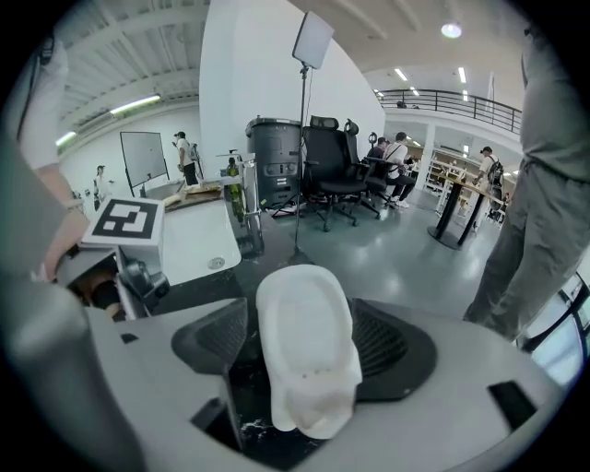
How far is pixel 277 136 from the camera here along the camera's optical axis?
1219mm

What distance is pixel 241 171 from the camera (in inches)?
13.55

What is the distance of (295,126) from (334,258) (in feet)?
4.441

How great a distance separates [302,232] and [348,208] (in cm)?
86.9

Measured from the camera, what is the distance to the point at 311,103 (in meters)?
1.510

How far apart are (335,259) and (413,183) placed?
227.3 cm

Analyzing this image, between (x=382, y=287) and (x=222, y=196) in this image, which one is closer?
(x=222, y=196)

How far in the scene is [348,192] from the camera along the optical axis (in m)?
1.220

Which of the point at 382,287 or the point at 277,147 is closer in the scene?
the point at 382,287

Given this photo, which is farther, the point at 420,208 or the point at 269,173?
the point at 420,208

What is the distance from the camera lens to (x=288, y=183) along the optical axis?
152.3 cm

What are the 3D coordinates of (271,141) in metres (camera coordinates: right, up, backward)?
(-0.247, 0.907, -1.226)

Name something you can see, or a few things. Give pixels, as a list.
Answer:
- soap dish [306,355]

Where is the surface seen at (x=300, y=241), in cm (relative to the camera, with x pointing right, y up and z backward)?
(3.4, -7.5, -127.3)

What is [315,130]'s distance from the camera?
4.468 feet

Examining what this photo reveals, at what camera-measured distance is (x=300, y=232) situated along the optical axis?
1.381 metres

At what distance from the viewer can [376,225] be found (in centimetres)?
157.6

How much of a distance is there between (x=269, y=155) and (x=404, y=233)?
1779 millimetres
